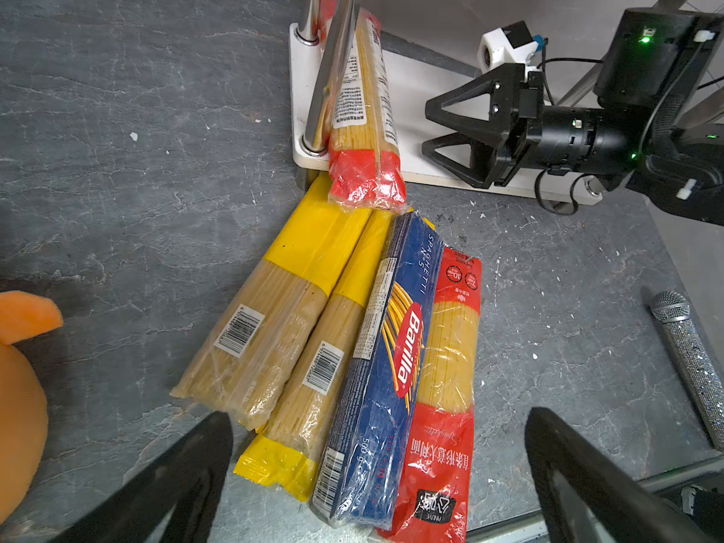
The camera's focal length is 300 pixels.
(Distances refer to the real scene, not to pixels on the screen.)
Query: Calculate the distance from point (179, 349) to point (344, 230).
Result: Straight line: 18.5 centimetres.
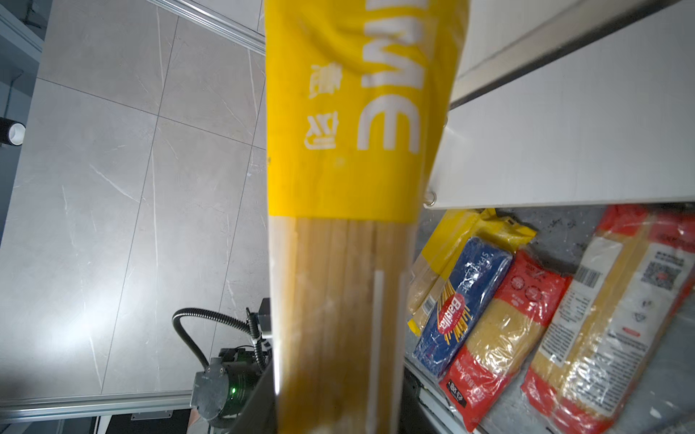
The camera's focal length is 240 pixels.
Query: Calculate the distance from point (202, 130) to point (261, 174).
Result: Straight line: 19.9 centimetres.
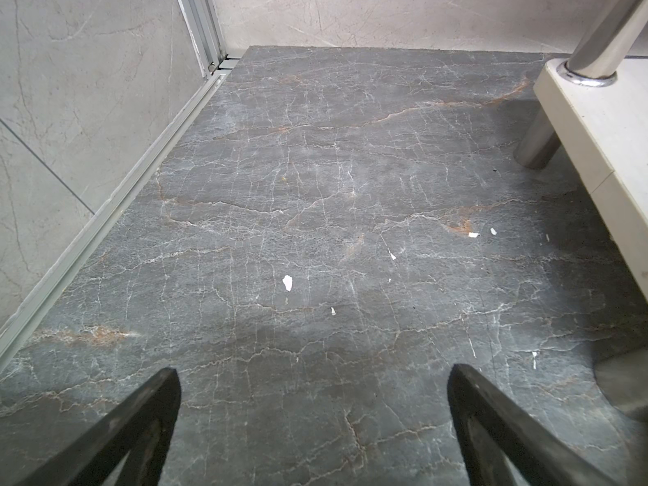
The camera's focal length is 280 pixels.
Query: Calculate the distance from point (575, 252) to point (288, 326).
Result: Straight line: 18.7 centimetres.
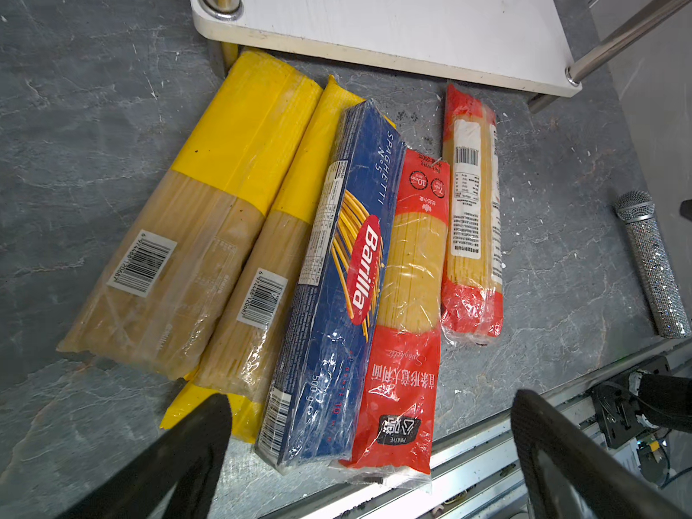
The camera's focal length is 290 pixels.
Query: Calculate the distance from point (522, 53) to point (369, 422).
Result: Straight line: 44.4 centimetres.
